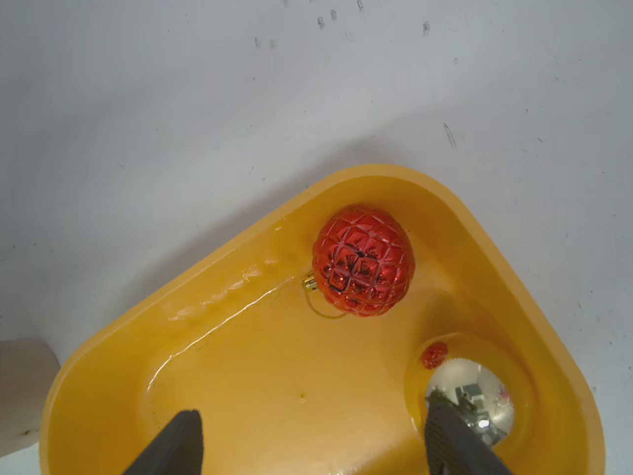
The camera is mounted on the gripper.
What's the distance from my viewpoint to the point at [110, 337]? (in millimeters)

The point at [110, 337] sits 170 millimeters from the camera.

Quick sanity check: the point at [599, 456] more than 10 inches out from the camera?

no

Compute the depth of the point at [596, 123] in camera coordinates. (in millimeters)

Measured from the camera, the point at [596, 123] is 222 millimeters away.

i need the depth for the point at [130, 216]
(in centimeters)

The point at [130, 216] lies at roughly 24.7 centimeters from the camera.

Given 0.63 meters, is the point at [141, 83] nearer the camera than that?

yes

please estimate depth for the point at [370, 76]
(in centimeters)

The camera is separated from the point at [370, 76] by 24.6 centimeters.

